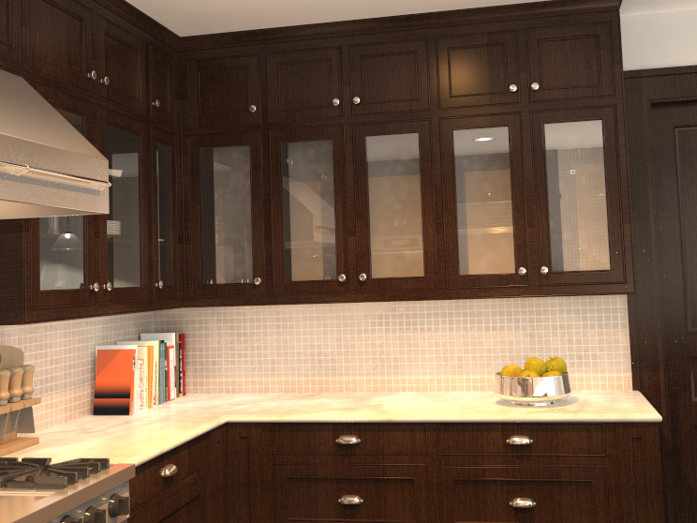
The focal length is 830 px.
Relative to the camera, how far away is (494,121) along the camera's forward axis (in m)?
3.50

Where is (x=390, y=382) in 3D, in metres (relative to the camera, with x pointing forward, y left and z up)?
(3.90, -0.20, -0.56)

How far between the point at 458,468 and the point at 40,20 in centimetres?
222

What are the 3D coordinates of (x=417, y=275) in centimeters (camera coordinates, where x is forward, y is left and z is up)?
(358, -30, -6)

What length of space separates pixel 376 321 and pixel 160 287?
1016 millimetres

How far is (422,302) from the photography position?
152 inches

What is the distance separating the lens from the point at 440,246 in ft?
11.6

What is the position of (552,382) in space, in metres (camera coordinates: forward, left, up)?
(3.27, -0.80, -0.48)

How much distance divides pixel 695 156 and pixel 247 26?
6.92 feet

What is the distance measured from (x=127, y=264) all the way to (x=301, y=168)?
34.5 inches

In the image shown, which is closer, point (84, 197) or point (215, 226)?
point (84, 197)

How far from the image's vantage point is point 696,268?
12.1ft

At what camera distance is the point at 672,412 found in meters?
3.69

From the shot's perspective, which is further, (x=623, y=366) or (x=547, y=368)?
(x=623, y=366)

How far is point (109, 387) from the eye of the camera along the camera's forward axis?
3.55 metres

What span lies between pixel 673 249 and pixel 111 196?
2435 millimetres

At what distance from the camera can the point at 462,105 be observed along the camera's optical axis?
11.6ft

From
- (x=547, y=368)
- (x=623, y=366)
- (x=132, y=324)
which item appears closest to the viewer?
(x=547, y=368)

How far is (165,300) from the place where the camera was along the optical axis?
363 centimetres

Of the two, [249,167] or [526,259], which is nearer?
[526,259]

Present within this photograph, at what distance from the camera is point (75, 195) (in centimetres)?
239

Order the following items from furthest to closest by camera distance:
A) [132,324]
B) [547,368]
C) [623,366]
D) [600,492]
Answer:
[132,324] > [623,366] > [547,368] > [600,492]

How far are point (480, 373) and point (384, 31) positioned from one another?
1.60 meters
